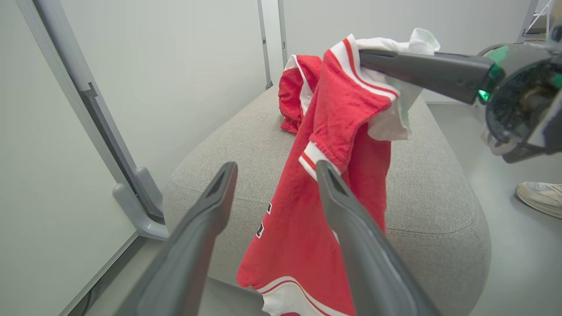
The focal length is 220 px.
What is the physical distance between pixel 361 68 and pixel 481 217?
28.1 cm

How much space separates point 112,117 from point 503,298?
1021 millimetres

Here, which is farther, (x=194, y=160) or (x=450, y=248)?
(x=194, y=160)

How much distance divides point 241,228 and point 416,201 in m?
0.254

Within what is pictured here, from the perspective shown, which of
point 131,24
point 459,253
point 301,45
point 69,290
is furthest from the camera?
point 301,45

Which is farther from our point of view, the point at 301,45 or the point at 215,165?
the point at 301,45

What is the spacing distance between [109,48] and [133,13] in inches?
5.17

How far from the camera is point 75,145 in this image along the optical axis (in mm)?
471

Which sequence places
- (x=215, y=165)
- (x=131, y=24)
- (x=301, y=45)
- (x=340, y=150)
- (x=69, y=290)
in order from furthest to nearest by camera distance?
(x=301, y=45) → (x=131, y=24) → (x=69, y=290) → (x=215, y=165) → (x=340, y=150)

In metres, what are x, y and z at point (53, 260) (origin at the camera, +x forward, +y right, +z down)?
(0.434, -0.499, 0.241)

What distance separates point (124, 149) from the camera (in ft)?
1.919

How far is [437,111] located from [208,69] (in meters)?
1.223

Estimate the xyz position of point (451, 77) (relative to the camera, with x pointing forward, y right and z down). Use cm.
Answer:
(12.2, 9.9, -4.3)

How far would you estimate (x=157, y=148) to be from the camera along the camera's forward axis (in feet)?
2.267

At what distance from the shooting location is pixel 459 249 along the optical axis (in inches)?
9.67

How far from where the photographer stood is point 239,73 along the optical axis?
3.720 feet

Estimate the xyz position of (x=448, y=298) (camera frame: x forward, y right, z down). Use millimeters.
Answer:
(255, 208, 185)

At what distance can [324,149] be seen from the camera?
0.127 metres

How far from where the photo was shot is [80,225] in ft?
1.597

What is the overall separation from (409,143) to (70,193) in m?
0.719

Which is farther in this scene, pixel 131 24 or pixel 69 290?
pixel 131 24

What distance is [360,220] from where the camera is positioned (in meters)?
0.068

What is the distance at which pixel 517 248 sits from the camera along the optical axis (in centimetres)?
51.4
